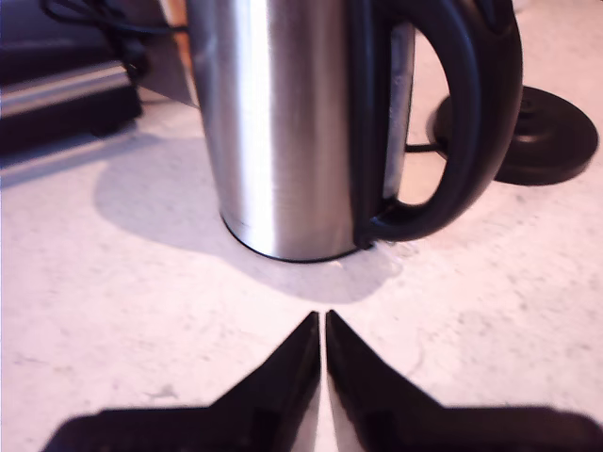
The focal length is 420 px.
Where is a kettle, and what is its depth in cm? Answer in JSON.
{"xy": [304, 80], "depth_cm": 22.0}
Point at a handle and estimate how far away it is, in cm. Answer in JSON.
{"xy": [472, 35], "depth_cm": 17.0}
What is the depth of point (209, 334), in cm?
29.4
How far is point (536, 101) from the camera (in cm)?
44.3
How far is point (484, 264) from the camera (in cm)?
32.8
